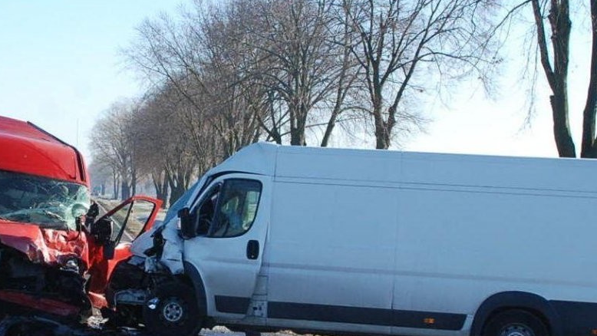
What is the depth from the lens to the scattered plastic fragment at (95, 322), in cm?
1467.2
